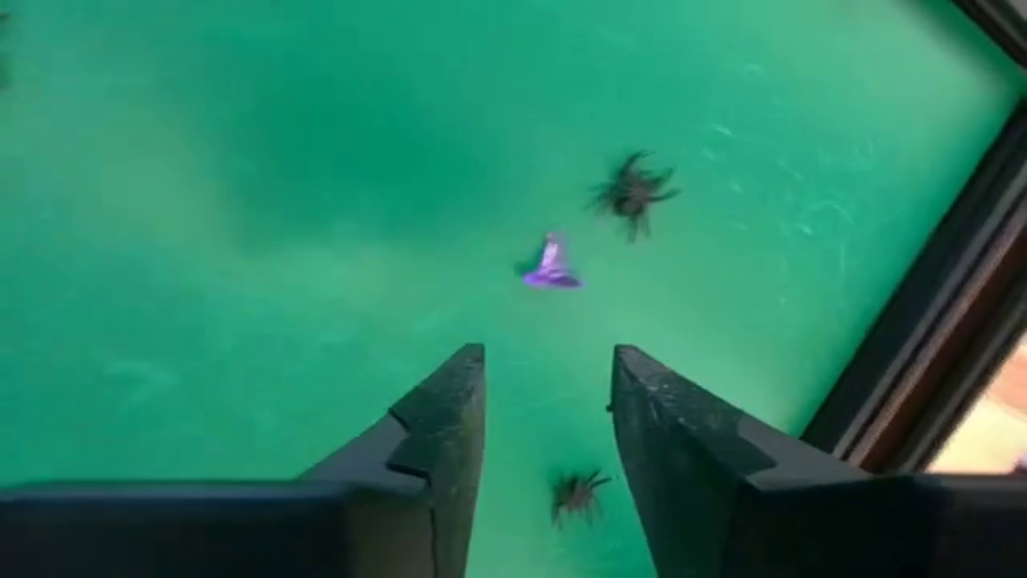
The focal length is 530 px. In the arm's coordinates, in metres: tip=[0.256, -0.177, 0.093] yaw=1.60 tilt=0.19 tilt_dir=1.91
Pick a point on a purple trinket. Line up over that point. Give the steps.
Purple trinket: pixel (548, 262)
Where the gripper would land: (493, 258)
Offset right in the picture: about 0.022 m
Offset up in the picture: about -0.004 m
Picture right, in the arm's axes = (cos(yaw), sin(yaw)) = (cos(1.60), sin(1.60)) = (-0.029, 1.000)
Picture up, in the arm's axes = (-sin(yaw), cos(yaw)) = (-1.000, -0.029)
Move = offset right * picture right + offset up * picture up = 0.022 * (-0.029, 1.000) + (-0.004) * (-1.000, -0.029) = (0.003, 0.022) m
New position = tip + move = (0.256, -0.177) + (0.003, 0.022) = (0.259, -0.155) m
Length of the move = sqrt(0.003^2 + 0.022^2) = 0.022 m
Lined up before the move (within 0.02 m)? 0.022 >= 0.02, so no
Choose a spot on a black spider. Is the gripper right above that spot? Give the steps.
Black spider: pixel (631, 190)
Where the gripper would land: (493, 258)
Offset right in the picture: about 0.055 m
Offset up in the picture: about 0.024 m
Picture right, in the arm's axes = (cos(yaw), sin(yaw)) = (cos(1.60), sin(1.60)) = (-0.029, 1.000)
Picture up, in the arm's axes = (-sin(yaw), cos(yaw)) = (-1.000, -0.029)
Move = offset right * picture right + offset up * picture up = 0.055 * (-0.029, 1.000) + 0.024 * (-1.000, -0.029) = (-0.026, 0.054) m
New position = tip + move = (0.256, -0.177) + (-0.026, 0.054) = (0.230, -0.123) m
Length of the move = sqrt((-0.026)^2 + 0.054^2) = 0.060 m
Lined up (within 0.02 m)? 0.060 >= 0.02, so no
